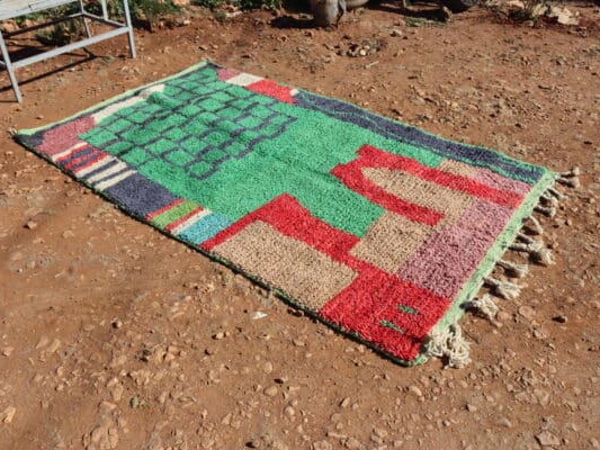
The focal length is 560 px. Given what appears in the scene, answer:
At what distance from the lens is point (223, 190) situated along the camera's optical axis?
383 centimetres

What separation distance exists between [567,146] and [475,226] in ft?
4.63

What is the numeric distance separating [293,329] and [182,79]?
3.31 meters

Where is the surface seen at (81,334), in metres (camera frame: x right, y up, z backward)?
(-1.11, -0.56, -2.84)

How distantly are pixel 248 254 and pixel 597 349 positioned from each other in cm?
189

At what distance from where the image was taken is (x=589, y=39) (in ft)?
20.0

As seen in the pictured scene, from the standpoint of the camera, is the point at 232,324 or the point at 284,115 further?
the point at 284,115

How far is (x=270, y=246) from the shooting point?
3348 mm

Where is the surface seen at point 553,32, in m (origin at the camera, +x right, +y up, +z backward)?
(2.84, 2.16, -6.30)

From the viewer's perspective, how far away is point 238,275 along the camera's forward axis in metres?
3.19

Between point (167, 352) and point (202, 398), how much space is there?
330 mm

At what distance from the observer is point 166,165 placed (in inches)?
162

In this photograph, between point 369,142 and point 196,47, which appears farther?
point 196,47

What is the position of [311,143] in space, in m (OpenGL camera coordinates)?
(0.09, 0.63, -4.32)

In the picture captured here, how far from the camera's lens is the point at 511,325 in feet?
9.44

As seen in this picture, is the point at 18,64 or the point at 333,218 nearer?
the point at 333,218

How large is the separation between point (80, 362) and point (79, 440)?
43 centimetres

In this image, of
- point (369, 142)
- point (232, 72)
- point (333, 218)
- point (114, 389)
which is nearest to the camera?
point (114, 389)

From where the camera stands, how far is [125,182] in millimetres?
3928

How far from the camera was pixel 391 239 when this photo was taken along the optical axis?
3399 mm

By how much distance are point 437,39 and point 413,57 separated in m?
0.63

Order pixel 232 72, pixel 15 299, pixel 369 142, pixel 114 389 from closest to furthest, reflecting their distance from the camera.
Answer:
pixel 114 389, pixel 15 299, pixel 369 142, pixel 232 72

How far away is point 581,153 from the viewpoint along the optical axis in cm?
421
